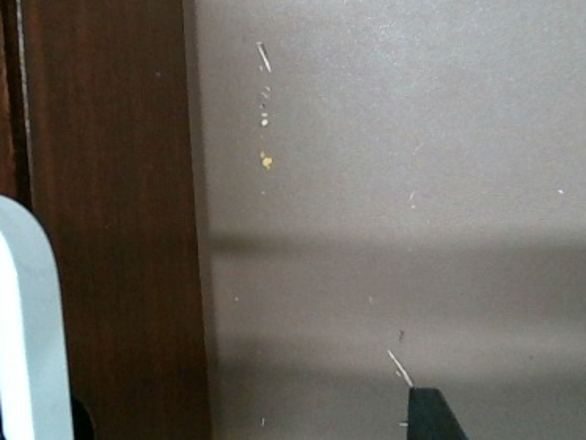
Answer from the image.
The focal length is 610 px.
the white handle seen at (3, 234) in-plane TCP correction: left: 0.041 meters; up: 0.054 meters
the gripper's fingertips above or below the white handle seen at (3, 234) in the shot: below
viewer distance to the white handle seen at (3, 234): 0.118 meters
